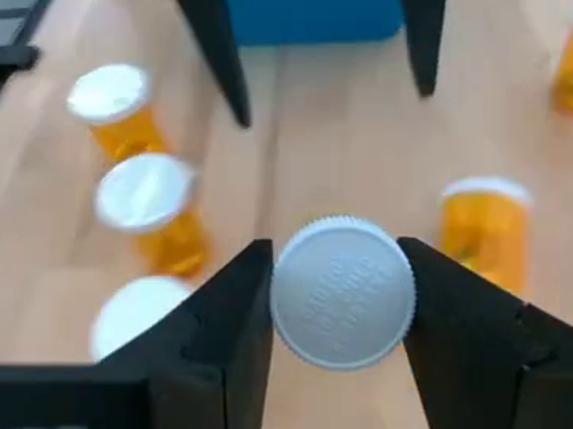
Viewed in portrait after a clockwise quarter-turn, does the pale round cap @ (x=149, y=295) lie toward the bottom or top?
top
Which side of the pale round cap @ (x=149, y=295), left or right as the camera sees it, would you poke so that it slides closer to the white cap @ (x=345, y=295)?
left
